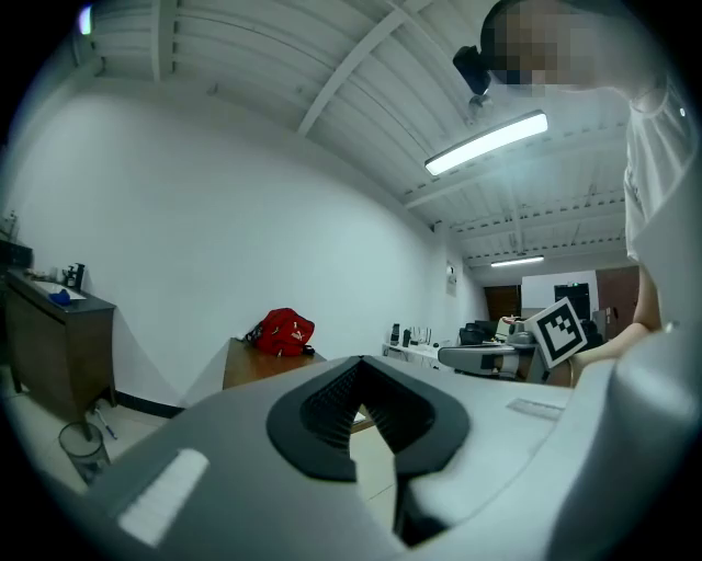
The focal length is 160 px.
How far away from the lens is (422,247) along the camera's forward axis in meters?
2.587

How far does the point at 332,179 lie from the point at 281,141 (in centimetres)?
62.9

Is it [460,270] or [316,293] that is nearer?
[316,293]

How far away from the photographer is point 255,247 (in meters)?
1.098

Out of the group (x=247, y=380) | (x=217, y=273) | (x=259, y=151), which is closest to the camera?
(x=247, y=380)

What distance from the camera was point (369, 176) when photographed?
2.071 meters

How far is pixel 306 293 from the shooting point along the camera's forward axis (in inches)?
52.33

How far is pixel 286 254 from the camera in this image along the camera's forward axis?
1.246 metres

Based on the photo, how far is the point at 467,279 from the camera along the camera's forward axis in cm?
393.8

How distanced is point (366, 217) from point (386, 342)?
1.481 meters

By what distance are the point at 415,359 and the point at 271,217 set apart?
2253mm

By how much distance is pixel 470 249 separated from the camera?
365.0cm

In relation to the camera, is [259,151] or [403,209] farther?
[403,209]

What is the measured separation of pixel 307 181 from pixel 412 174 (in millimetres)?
1404

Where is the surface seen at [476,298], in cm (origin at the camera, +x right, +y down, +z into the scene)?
(382.1, 60.4, 446.4)

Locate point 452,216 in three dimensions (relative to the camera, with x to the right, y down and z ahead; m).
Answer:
(1.760, -1.127, 2.606)

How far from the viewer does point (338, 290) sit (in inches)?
59.78
